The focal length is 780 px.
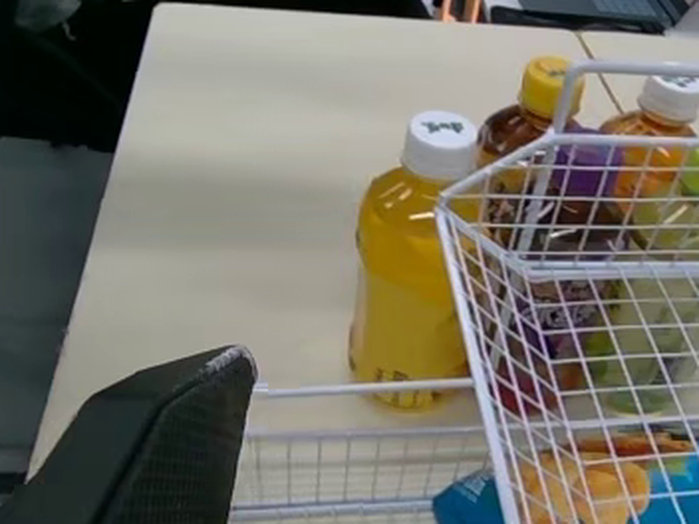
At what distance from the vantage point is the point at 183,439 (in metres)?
0.079

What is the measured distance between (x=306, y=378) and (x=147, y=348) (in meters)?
0.088

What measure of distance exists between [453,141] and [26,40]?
0.866 meters

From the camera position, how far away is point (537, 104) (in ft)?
1.211

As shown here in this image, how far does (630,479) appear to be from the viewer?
0.906 feet

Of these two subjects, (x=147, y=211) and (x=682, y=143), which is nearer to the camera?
(x=682, y=143)

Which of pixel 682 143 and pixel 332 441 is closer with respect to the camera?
pixel 682 143

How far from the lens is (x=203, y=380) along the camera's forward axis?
0.087m

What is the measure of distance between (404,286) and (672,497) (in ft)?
0.487

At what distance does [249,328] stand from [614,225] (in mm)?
213

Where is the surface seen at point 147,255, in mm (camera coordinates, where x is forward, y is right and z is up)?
(493, -120, 3)

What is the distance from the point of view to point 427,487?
0.374 metres

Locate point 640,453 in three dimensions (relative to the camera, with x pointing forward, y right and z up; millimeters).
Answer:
(292, 115, -76)

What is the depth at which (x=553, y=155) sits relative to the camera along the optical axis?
254 millimetres

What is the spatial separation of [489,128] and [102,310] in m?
0.236

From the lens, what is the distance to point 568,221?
0.341 meters

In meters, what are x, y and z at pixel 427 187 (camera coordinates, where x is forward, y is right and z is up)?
(0.339, 0.035, 0.032)

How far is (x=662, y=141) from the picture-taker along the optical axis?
24.8 cm

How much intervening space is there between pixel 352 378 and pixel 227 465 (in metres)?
0.332

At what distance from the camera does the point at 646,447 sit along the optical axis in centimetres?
29.4
